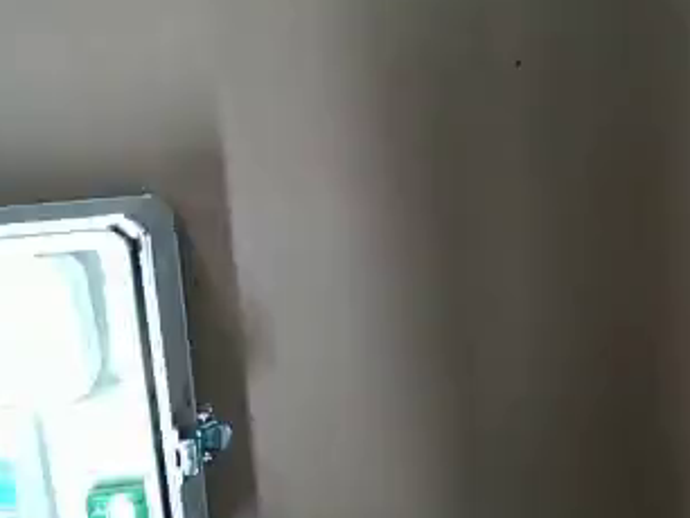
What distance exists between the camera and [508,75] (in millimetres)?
543

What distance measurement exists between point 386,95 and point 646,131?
0.538 ft

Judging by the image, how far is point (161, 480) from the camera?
0.45 metres

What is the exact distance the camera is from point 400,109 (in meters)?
0.54

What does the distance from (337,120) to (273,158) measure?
4.5 centimetres

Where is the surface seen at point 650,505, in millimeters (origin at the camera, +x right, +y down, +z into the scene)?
(209, 170, 600)

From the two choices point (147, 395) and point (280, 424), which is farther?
point (280, 424)

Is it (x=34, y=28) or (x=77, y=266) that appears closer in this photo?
(x=77, y=266)

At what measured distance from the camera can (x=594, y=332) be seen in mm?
576

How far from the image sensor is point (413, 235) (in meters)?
0.56

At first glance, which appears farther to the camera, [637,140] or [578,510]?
[578,510]

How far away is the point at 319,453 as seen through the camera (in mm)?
577

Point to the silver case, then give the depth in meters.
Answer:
(14,422), 0.462 meters

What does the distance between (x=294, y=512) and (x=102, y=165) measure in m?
0.26

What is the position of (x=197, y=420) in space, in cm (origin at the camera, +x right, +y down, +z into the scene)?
(-8.1, 8.8, 47.3)

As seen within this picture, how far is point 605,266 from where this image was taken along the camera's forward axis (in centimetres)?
56.9

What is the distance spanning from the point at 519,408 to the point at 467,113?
0.20 m

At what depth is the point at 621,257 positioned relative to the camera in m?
0.57
